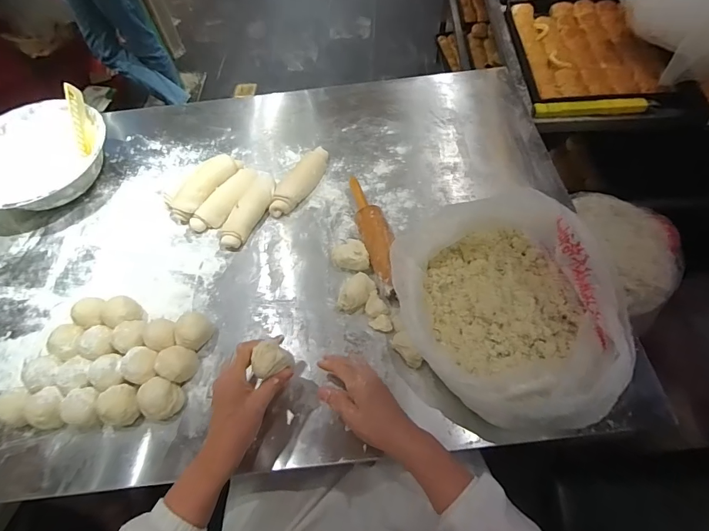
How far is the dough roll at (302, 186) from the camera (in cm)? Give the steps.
Endpoints: (327, 152), (269, 214)
Real span ≈ 16.4 cm
Span in pixels = sqrt((327 - 269)^2 + (214 - 152)^2) = 85 px
Focal length ≈ 380 px
Distance = focal length * real span / span in pixels = 380 * 16.4 / 85 = 73.3 cm
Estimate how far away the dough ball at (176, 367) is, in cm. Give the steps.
Endpoints: (157, 356), (197, 371)
Real span ≈ 6.4 cm
Span in pixels = sqrt((197 - 157)^2 + (371 - 356)^2) = 43 px
Distance = focal length * real span / span in pixels = 380 * 6.4 / 43 = 56.6 cm
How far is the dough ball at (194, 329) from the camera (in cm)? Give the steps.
Endpoints: (174, 330), (214, 330)
Real span ≈ 6.2 cm
Span in pixels = 214 - 174 = 40 px
Distance = focal length * real span / span in pixels = 380 * 6.2 / 40 = 58.9 cm
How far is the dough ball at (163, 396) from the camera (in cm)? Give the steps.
Endpoints: (136, 399), (185, 399)
Real span ≈ 7.1 cm
Span in pixels = 185 - 136 = 49 px
Distance = focal length * real span / span in pixels = 380 * 7.1 / 49 = 55.1 cm
